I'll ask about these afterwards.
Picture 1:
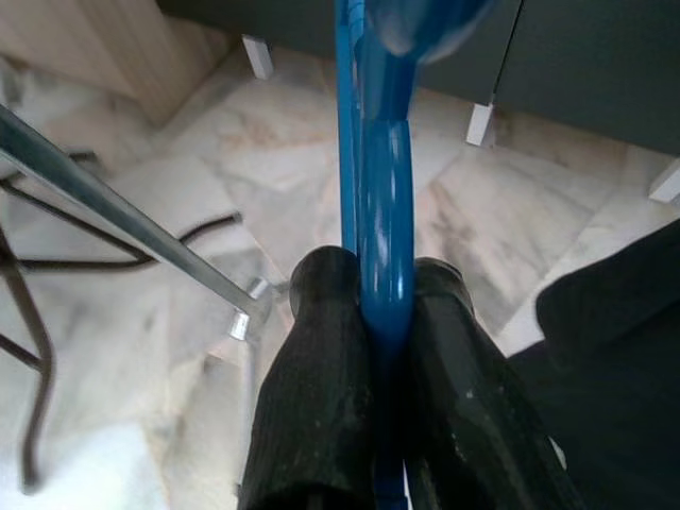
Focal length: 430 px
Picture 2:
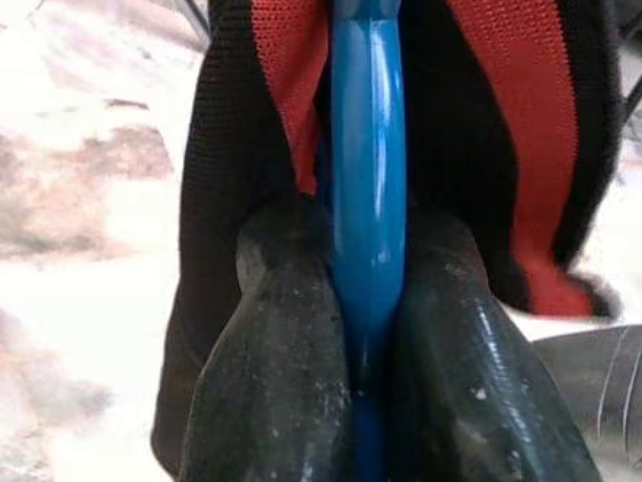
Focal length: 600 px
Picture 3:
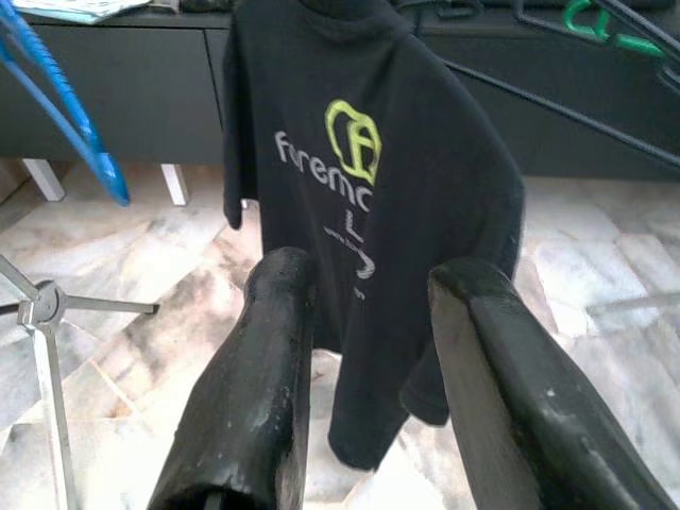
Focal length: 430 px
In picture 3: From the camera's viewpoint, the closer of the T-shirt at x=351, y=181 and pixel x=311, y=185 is the T-shirt at x=351, y=181.
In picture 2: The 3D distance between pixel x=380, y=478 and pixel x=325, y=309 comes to 2.3 centimeters.
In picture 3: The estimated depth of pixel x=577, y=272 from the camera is 117.6 centimeters.
